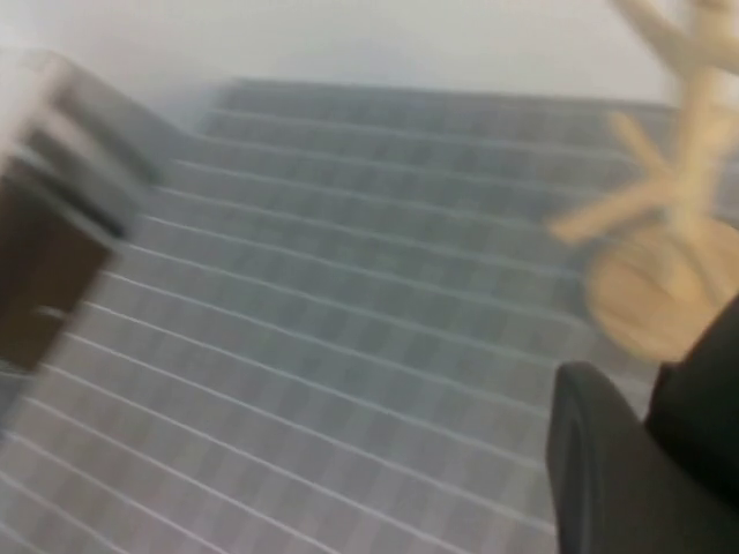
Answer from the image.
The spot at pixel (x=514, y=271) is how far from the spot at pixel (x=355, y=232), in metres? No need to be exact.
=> 0.15 metres
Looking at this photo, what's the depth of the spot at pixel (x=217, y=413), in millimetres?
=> 586 millimetres
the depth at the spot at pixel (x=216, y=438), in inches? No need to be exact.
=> 23 inches
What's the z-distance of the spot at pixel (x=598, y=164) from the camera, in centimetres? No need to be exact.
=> 55 centimetres
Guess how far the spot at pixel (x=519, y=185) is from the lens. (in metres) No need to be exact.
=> 0.56 metres
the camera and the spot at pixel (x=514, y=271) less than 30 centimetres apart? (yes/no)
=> no
